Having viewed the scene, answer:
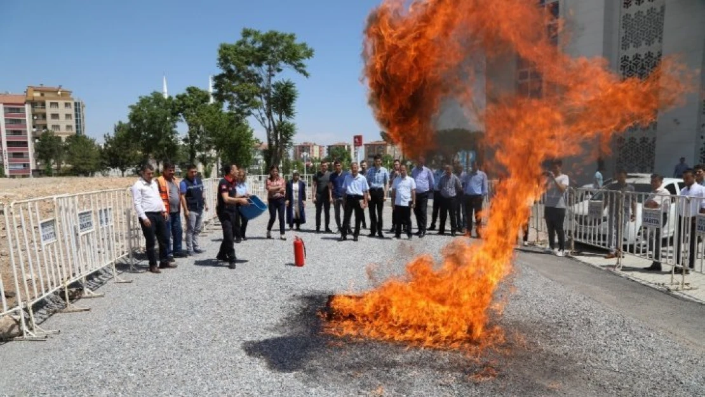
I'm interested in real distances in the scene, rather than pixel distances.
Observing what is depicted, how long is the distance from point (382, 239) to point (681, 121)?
1404cm

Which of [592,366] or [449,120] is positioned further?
[449,120]

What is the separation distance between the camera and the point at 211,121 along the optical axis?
117 feet

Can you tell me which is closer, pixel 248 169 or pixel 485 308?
pixel 485 308

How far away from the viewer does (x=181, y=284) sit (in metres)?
7.11

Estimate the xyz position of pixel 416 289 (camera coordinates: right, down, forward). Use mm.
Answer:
(829, 1176, 5465)

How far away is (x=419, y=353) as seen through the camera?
4305mm

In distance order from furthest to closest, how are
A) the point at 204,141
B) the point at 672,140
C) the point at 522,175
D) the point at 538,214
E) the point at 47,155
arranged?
1. the point at 47,155
2. the point at 204,141
3. the point at 672,140
4. the point at 538,214
5. the point at 522,175

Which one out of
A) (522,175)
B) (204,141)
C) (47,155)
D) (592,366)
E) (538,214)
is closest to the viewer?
(592,366)

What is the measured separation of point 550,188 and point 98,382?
9.42 m

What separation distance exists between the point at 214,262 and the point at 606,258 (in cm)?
844

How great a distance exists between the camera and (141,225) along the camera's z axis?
310 inches

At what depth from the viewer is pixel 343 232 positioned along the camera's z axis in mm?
11188

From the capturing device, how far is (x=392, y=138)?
645 cm

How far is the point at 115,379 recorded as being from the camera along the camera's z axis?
3822 mm

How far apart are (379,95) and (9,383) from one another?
502 centimetres

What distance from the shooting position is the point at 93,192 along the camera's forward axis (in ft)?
23.9

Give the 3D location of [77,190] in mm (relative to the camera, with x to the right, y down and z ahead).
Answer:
(-20507, -616, 31719)

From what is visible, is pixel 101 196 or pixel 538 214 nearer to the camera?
pixel 101 196

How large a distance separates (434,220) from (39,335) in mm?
9655

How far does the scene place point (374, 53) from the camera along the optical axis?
18.2 ft

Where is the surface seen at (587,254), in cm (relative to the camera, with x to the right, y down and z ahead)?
(542, 129, 980)

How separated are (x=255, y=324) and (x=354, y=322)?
1.22 meters
